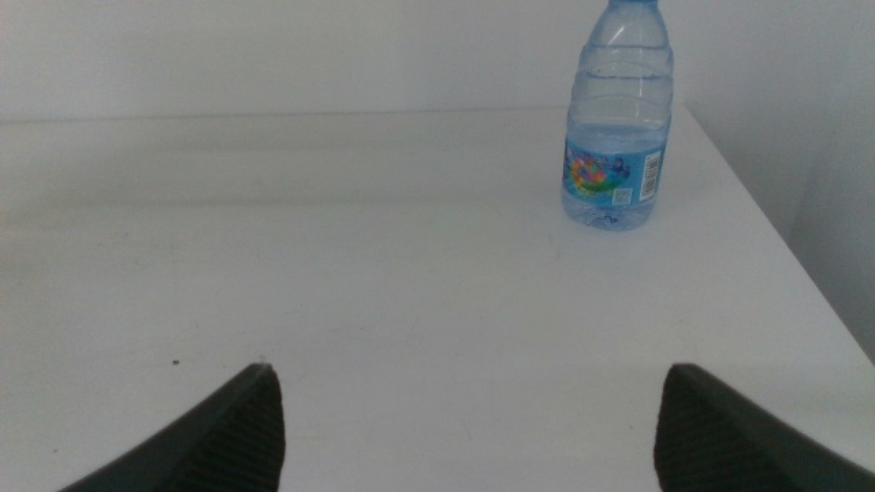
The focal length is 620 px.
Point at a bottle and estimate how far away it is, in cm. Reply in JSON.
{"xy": [618, 123], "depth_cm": 39.3}
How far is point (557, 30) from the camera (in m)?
0.570
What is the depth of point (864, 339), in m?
0.542
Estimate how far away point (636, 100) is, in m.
0.385
